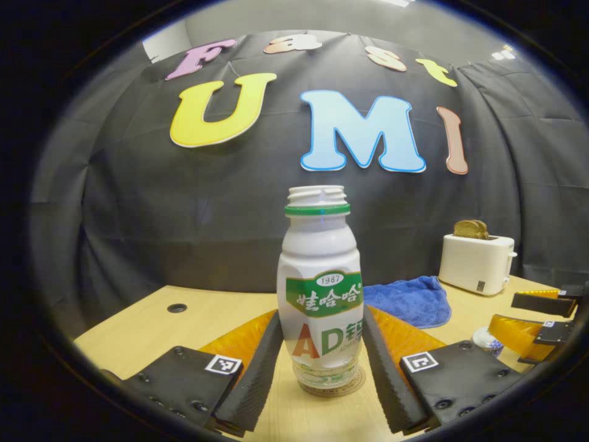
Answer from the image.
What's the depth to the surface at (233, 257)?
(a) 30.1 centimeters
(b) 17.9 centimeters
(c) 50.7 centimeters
c
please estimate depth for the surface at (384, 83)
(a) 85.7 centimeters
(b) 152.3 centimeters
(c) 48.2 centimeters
c
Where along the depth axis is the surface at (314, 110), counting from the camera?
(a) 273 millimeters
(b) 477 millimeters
b
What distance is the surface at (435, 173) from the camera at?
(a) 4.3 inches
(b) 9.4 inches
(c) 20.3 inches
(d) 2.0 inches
c
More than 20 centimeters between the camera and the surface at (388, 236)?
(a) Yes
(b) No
a
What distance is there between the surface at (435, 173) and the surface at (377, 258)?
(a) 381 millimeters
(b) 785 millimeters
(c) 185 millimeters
a
